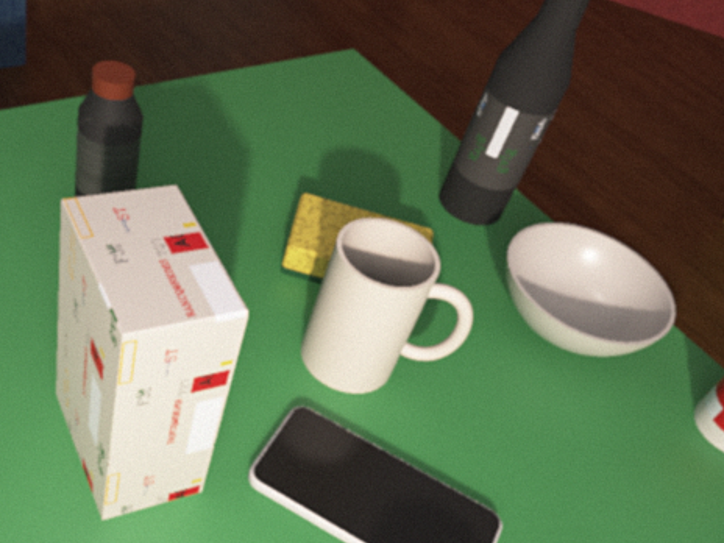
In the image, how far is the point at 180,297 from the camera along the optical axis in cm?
38.9

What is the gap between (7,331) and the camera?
0.54 metres

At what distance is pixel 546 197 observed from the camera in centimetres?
226.9

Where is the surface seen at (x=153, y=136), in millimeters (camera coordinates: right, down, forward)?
(-186, -120, 747)

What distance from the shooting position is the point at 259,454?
523 millimetres

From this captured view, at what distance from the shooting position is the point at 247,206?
2.333 feet

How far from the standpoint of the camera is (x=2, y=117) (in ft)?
2.33

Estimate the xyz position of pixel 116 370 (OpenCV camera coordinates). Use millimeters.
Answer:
(-115, 46, 381)

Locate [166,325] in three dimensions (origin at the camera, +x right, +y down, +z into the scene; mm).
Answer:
(-89, 24, 374)

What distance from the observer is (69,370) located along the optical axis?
0.47 metres

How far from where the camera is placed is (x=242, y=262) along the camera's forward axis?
659mm

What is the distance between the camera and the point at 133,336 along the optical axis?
1.202 feet
